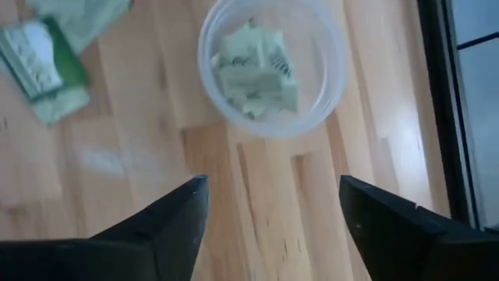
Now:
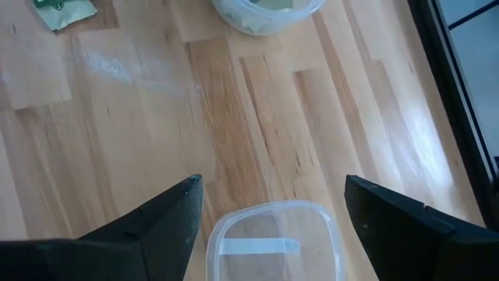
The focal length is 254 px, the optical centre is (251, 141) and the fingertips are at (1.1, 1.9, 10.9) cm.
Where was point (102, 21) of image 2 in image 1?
[95, 110]
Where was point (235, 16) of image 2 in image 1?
[236, 100]
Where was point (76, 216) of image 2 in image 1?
out of view
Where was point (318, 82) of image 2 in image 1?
[317, 165]
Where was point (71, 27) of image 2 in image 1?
[63, 120]
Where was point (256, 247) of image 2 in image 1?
out of view
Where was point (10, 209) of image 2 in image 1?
out of view
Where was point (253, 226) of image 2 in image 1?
out of view
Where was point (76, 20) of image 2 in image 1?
[69, 112]
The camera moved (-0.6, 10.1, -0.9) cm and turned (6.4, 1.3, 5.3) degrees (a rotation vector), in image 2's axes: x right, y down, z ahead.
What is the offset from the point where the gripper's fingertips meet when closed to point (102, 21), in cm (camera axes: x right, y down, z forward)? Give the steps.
In image 1: (95, 110)
Lens distortion: small
Without the rotation = (95, 110) rotated by (-6.4, -1.3, -5.3) degrees = (87, 153)
Shift in y = 153 - 21 = 132 px
Pixels from centre = 153 - 141 = 12 px
Depth = (focal length · move down - pixels from centre · move ahead) / shift = (254 · 10.1 - 12 · (-0.9)) / 132 = (2565.4 - (-10.8)) / 132 = 2576.2 / 132 = 19.5 cm
Right of the camera ≈ -11.6 cm
Down from the camera ≈ -9.3 cm
From the fingertips = (right, down, depth) - fingertips = (-11.6, -9.3, 19.5) - (1.1, 1.9, 10.9) = (-12.7, -11.2, 8.6) cm
Between the fingers? no
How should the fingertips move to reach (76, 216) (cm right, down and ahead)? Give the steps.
In image 1: out of view, so can't triangulate
Depth ≈ 17.1 cm
Right of the camera = (x - centre x) · depth / focal length = (76 - 251) · 17.1 / 254 = -11.8 cm
Down from the camera = (y - centre y) · depth / focal length = (216 - 141) · 17.1 / 254 = 5.0 cm
From the fingertips = (right, down, depth) - fingertips = (-11.8, 5.0, 17.1) - (1.1, 1.9, 10.9) = (-12.9, 3.1, 6.2) cm
Between the fingers? no
